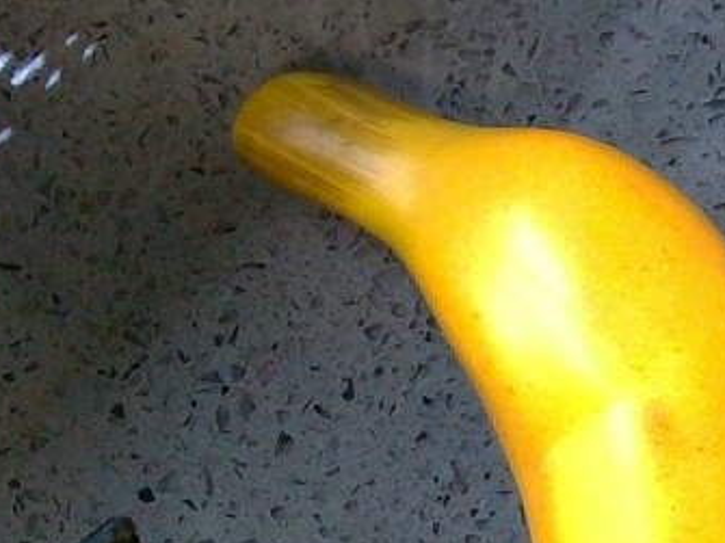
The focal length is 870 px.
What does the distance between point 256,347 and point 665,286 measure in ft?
0.20

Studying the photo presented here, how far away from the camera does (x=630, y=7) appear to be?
0.13 meters

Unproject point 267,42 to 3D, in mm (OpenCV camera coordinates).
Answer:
(-14, -34, 135)

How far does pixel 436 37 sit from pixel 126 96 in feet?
0.16

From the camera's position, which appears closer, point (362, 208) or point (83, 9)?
point (362, 208)

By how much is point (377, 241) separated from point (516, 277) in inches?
1.36

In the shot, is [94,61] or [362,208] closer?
[362,208]

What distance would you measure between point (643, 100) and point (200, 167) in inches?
2.63

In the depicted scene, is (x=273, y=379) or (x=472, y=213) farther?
(x=273, y=379)

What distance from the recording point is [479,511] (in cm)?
12.1

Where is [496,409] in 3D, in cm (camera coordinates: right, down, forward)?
(1.6, 1.7, 10.2)

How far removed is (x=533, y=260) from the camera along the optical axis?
98 millimetres

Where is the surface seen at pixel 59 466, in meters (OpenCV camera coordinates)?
(-0.044, 0.029, 0.127)

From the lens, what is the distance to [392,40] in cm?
13.4

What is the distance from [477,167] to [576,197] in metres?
0.01

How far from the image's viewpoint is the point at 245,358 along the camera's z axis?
128 mm

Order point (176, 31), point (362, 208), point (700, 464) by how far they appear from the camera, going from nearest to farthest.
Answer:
point (700, 464), point (362, 208), point (176, 31)

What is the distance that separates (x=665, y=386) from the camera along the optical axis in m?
0.09

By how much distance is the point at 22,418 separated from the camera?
129 millimetres

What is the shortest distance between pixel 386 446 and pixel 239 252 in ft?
0.12

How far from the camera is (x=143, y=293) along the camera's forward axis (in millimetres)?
130

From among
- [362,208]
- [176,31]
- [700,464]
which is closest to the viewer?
[700,464]

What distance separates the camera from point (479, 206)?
0.10 meters
